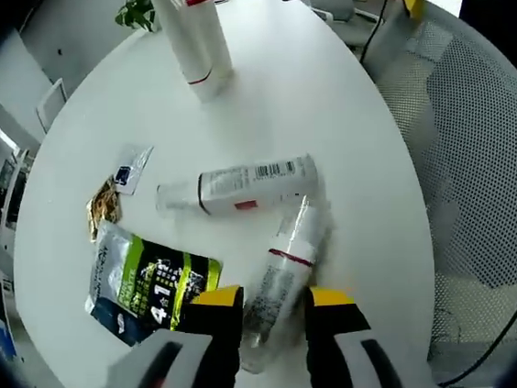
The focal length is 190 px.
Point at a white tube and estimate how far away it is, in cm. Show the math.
Position in the image: (257, 186)
Endpoints: (233, 167), (240, 210)
Span in the image = sqrt((240 - 233)^2 + (210 - 167)^2) = 44 px
Real span ≈ 3.1 cm
Distance from the camera = focal length * real span / span in the image = 190 * 3.1 / 44 = 13.4 cm
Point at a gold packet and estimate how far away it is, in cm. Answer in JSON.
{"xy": [104, 205], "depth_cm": 17.6}
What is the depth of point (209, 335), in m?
0.06
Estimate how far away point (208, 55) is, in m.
0.17
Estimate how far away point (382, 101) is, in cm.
18.3
